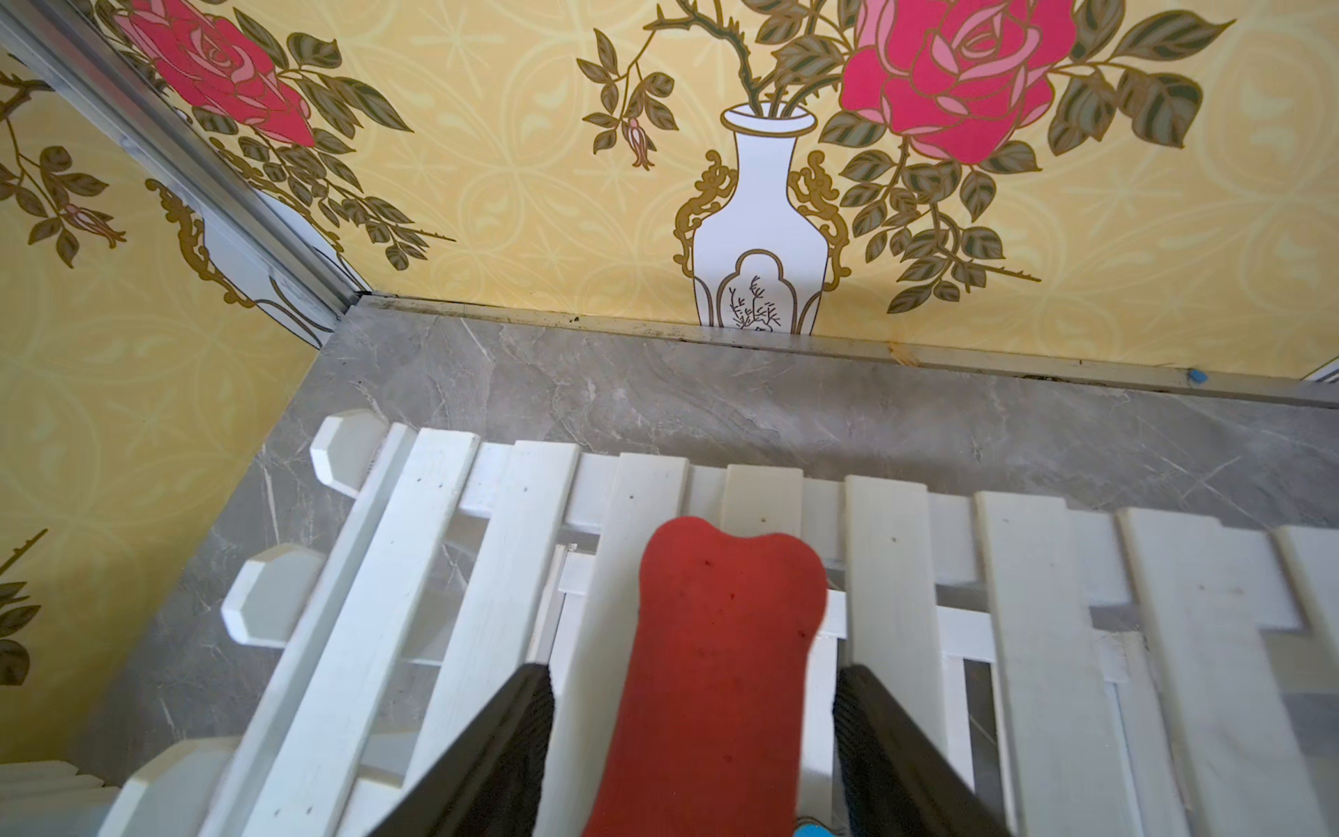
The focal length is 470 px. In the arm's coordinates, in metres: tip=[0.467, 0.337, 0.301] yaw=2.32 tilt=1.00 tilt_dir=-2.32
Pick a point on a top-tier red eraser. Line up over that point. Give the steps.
Top-tier red eraser: at (731, 601)
Where the gripper would land: (685, 690)
Gap right in the image ≈ 0.010 m
Gap up in the image ≈ 0.014 m
Image right, in the arm's axes = (cos(yaw), sin(yaw)) = (cos(2.32), sin(2.32)) = (-0.681, 0.732)
Image up, in the arm's axes = (-sin(yaw), cos(yaw)) = (-0.732, -0.681)
Move = gap right × image right + gap up × image up = 0.010 × (-0.681, 0.732) + 0.014 × (-0.732, -0.681) = (-0.017, -0.002) m
Goal = tip + move = (0.467, 0.337) + (-0.017, -0.002) = (0.450, 0.335) m
Distance to move = √((-0.017)² + (-0.002)²) = 0.017 m
Lined up already (within 0.02 m)? 0.017 < 0.02, so yes
